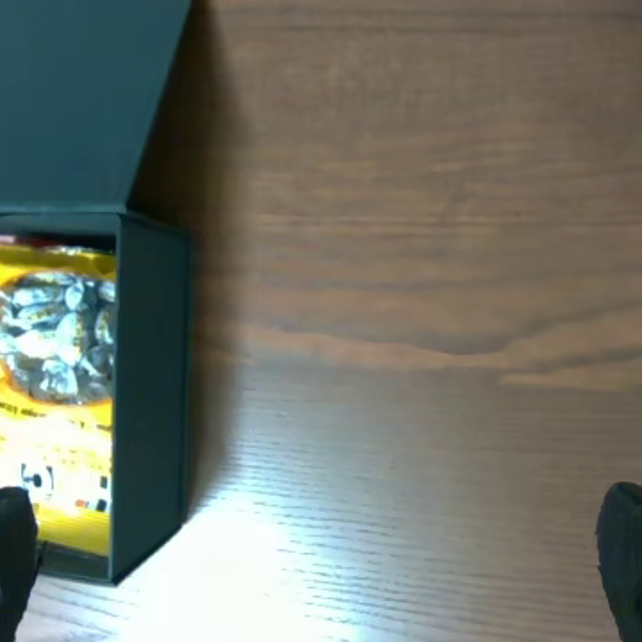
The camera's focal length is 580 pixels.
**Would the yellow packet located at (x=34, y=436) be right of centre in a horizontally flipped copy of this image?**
yes

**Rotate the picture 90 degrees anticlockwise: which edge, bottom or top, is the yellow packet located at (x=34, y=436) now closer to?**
bottom

